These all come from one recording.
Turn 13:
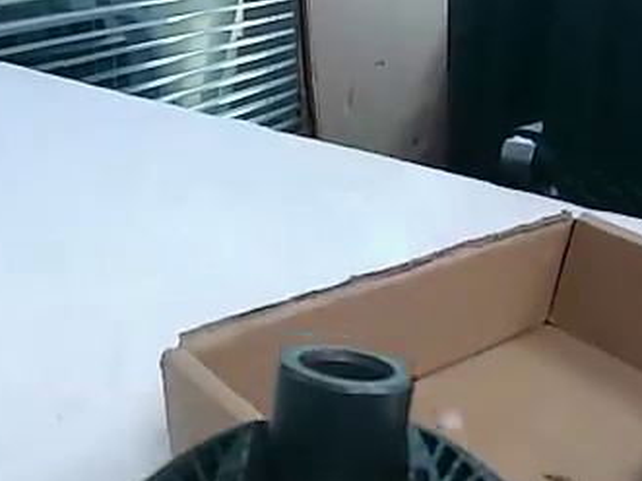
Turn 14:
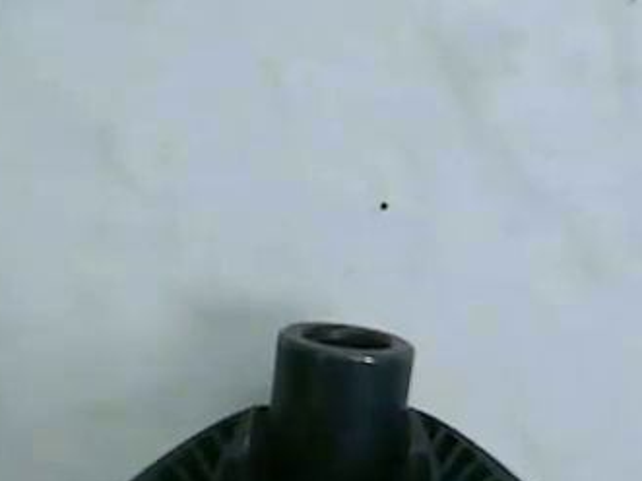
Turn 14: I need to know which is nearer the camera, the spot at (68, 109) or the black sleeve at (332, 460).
the black sleeve at (332, 460)
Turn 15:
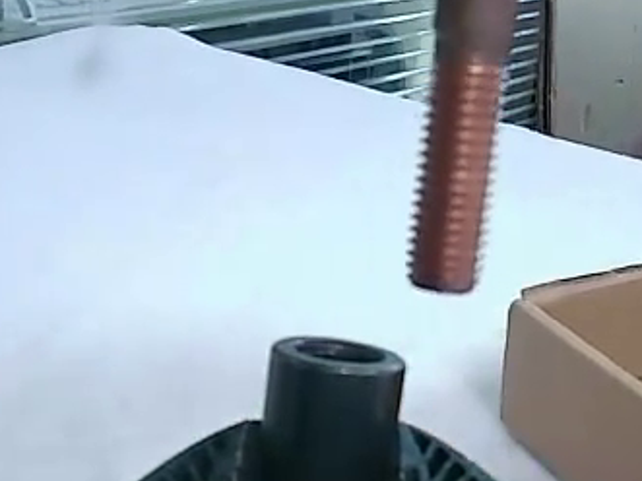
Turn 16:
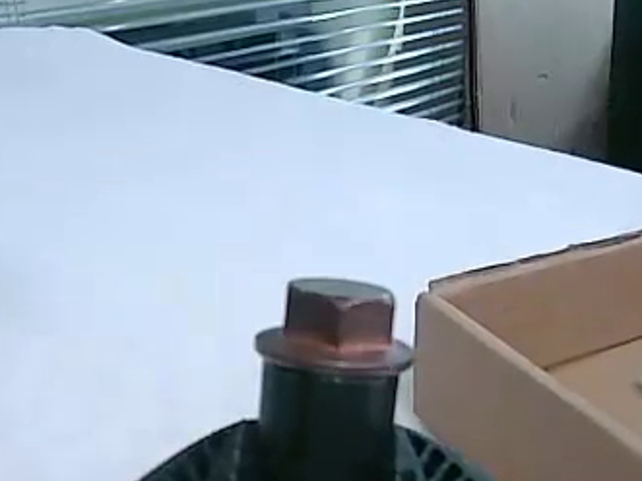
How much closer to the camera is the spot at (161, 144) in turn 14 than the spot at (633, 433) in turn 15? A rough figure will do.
3 in
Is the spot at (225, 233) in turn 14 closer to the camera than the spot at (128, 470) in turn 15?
yes
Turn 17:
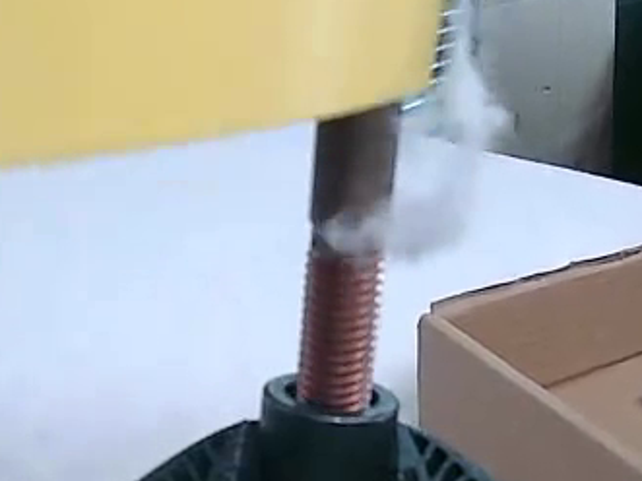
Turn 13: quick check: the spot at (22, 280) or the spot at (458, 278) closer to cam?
the spot at (458, 278)
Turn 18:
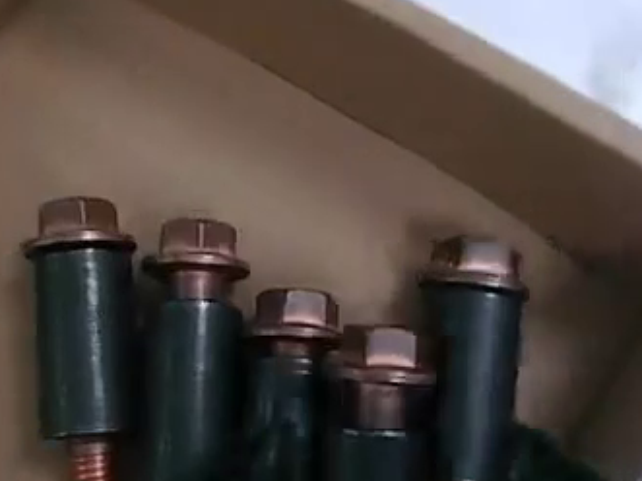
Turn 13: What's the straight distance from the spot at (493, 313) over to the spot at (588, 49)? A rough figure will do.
17 in
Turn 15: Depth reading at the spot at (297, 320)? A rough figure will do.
13 in
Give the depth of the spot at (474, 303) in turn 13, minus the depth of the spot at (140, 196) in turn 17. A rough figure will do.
-9 in
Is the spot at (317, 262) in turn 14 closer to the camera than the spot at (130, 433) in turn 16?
yes
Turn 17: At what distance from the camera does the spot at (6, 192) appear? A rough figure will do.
20 in
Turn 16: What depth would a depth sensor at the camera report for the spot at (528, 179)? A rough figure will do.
19 in
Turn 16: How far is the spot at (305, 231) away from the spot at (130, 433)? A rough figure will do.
6 in
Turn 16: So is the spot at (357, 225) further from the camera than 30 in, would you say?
no
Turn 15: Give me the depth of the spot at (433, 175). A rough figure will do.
4 in
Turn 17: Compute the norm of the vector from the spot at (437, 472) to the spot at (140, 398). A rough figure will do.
8 in
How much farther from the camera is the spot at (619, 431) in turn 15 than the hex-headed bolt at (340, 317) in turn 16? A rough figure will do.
3 in
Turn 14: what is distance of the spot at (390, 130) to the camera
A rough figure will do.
5 in
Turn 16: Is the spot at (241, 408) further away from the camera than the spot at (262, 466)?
yes
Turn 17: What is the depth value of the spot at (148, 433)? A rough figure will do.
11 in
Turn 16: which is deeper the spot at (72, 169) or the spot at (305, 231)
the spot at (72, 169)
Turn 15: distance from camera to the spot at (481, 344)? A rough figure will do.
12 in
